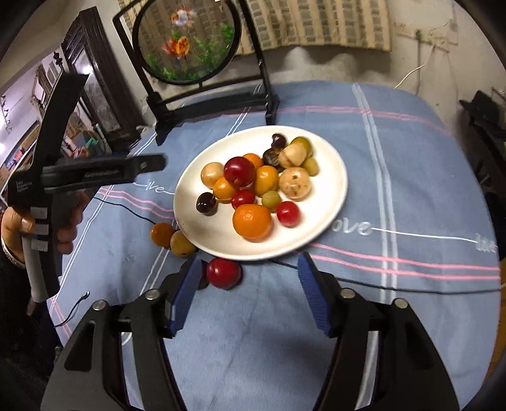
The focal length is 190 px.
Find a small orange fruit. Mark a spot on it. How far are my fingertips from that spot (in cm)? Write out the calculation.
Where the fingertips would meet: at (252, 260), depth ≈ 12.9 cm
Small orange fruit: at (252, 220), depth ≈ 21.2 cm
Ahead = object depth - fingertip depth = 21.2 - 12.9 = 8.3 cm
Right of the fingertips ≈ 0.1 cm
Down from the fingertips ≈ -2.1 cm
Total distance = √(ahead² + right² + down²) = √(8.3² + 0.1² + (-2.1)²) = 8.6 cm
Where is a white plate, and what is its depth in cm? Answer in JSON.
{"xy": [213, 234], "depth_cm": 25.5}
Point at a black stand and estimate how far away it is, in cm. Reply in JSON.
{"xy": [167, 119], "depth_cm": 52.5}
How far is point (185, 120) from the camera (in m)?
0.554
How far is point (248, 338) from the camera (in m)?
0.172
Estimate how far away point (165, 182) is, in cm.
37.5
